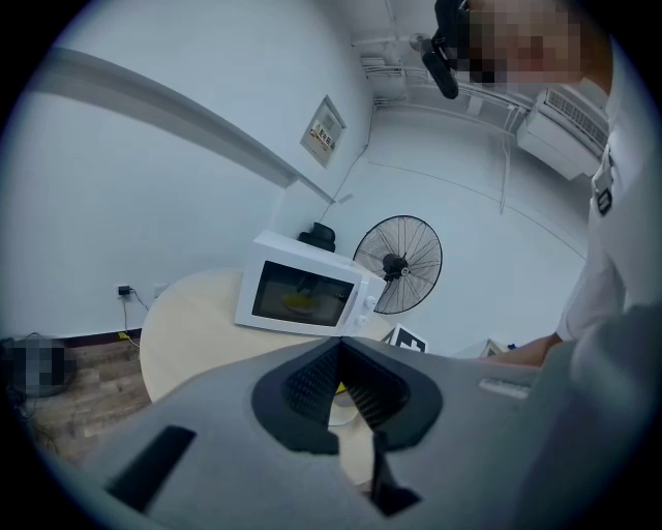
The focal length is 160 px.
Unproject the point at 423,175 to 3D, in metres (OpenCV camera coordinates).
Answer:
(0.971, -0.957, 1.440)

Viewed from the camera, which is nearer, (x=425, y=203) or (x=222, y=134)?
(x=222, y=134)

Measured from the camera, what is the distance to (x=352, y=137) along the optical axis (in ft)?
4.898

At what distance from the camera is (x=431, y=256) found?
107.6 cm

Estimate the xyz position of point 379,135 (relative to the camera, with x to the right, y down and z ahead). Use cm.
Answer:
(56.9, -163.5, 162.6)

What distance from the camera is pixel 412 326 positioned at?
4.920ft

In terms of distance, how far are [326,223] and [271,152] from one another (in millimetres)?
1058

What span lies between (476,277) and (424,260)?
764mm

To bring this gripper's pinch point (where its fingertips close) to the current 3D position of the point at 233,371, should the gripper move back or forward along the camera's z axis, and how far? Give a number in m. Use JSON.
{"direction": "back", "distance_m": 0.050}

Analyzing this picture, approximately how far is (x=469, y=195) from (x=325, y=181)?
1.514 m

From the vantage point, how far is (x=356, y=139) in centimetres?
157.0

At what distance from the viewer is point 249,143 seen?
81.4 centimetres

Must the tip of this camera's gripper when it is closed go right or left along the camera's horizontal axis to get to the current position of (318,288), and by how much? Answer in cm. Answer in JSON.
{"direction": "left", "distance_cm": 5.5}

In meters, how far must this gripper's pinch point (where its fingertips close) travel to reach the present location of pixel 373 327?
0.686

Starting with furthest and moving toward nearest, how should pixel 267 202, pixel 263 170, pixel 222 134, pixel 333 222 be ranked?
pixel 333 222
pixel 267 202
pixel 263 170
pixel 222 134

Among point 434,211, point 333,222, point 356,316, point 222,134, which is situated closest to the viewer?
point 356,316

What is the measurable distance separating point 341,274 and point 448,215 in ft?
5.063

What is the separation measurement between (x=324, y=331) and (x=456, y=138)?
2.328 metres

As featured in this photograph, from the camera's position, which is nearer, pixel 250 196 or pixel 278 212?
pixel 250 196

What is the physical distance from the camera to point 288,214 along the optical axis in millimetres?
1391

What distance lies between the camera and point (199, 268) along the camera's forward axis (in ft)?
2.998

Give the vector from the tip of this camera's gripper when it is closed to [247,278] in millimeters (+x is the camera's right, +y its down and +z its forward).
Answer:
(-225, -14, 252)

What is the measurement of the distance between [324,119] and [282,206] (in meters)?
0.905

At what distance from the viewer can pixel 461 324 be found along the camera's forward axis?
129.5cm

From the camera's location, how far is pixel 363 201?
5.639ft

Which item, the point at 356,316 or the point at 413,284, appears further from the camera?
the point at 413,284

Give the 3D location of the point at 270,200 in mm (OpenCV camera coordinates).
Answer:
(-545, -536, 1226)
